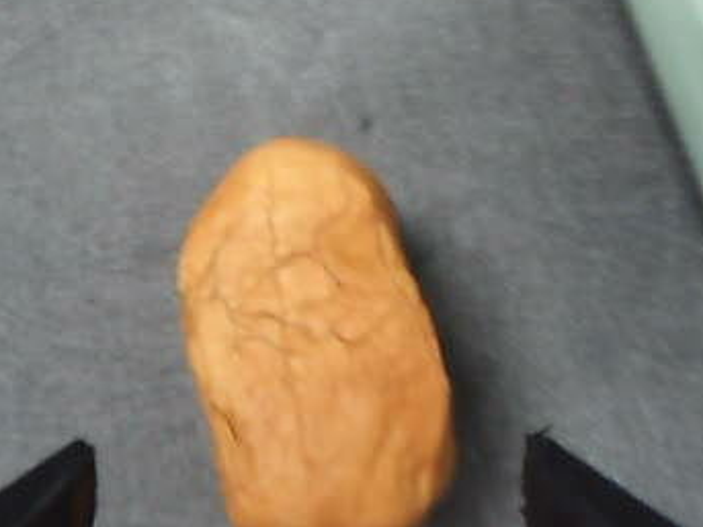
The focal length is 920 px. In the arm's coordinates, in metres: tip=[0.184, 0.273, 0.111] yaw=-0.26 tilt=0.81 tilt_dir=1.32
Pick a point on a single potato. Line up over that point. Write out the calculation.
Single potato: at (316, 357)
Where the gripper would land: (310, 522)
Offset right in the image ≈ 0.001 m
Offset up in the image ≈ 0.029 m
Image right, in the arm's axes = (cos(yaw), sin(yaw)) = (cos(-0.26), sin(-0.26)) = (0.966, -0.257)
Image up, in the arm's axes = (-sin(yaw), cos(yaw)) = (0.257, 0.966)
Move = offset right × image right + offset up × image up = 0.001 × (0.966, -0.257) + 0.029 × (0.257, 0.966) = (0.008, 0.028) m
Target = tip + move = (0.184, 0.273) + (0.008, 0.028) = (0.192, 0.301) m
Length of the move = √(0.008² + 0.028²) = 0.029 m
Lined up before moving (within 0.02 m)? 0.029 ≥ 0.02, so no
